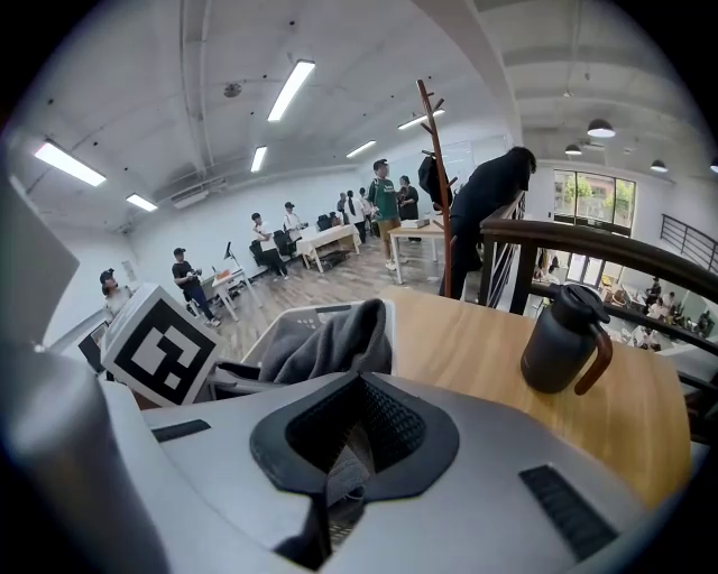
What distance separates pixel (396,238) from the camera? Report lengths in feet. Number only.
6.5

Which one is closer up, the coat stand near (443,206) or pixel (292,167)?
coat stand near (443,206)

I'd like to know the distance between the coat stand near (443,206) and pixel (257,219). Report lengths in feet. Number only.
11.9

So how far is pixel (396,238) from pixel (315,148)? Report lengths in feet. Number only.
15.1

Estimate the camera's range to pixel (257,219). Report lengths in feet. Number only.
10.1

